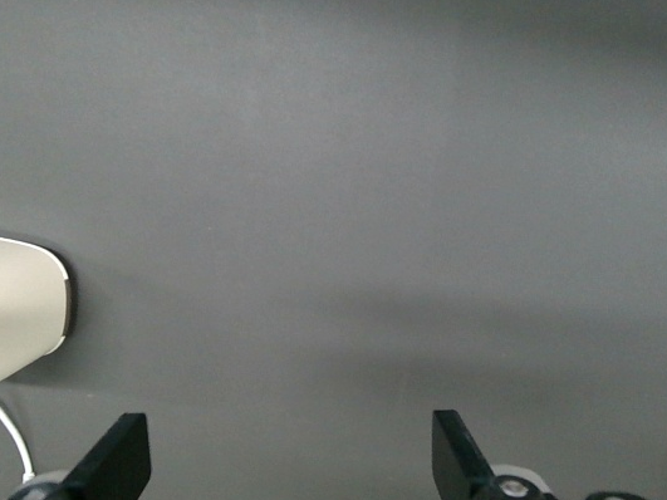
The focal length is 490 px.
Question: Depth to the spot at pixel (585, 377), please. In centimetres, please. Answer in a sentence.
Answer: The depth is 57.3 centimetres.

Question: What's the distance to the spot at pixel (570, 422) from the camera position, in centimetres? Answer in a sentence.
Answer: That's 58.2 centimetres.

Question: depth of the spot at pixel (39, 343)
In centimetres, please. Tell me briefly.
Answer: About 52.3 centimetres from the camera.

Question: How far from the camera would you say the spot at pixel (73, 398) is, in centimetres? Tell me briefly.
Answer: Roughly 60.1 centimetres from the viewpoint.

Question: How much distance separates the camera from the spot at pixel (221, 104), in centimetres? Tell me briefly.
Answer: Looks like 53.6 centimetres.

